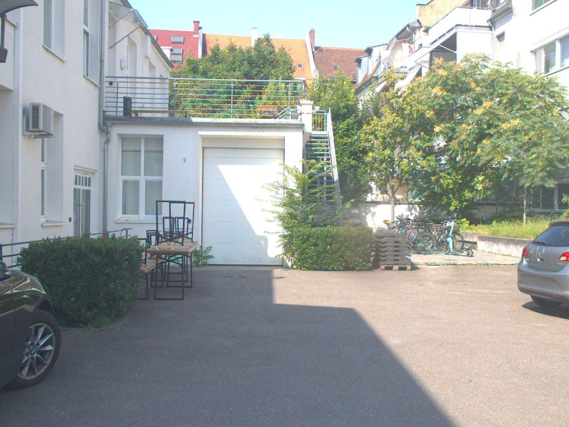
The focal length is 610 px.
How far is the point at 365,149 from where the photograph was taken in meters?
29.4

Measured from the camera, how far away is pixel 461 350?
6.52 metres

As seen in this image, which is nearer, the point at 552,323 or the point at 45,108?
the point at 552,323

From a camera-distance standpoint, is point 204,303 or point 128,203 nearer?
point 204,303

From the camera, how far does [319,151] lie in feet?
93.5

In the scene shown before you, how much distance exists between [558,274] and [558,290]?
22 centimetres

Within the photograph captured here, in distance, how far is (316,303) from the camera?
32.9ft

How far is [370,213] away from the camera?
29.1 metres

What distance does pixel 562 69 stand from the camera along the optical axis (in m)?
26.4

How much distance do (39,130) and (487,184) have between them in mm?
17386

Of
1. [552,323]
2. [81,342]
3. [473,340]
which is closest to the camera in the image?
[81,342]

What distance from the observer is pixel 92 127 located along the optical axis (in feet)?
54.4

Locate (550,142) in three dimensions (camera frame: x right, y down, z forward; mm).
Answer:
(9395, -2386, 21366)

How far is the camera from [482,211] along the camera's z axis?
95.9 feet

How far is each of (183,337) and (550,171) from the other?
2240 cm

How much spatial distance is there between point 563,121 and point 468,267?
37.7 feet

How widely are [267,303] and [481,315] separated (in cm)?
329

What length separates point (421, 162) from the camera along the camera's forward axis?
23.8 meters

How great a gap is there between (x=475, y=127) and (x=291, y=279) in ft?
44.2

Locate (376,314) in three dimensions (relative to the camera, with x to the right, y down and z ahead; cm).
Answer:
(136, 142, 903)

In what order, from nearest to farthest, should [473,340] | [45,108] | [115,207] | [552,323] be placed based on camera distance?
[473,340]
[552,323]
[45,108]
[115,207]

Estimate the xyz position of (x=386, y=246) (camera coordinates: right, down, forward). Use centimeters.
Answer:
(271, 85, 1625)

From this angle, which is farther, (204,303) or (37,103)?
(37,103)
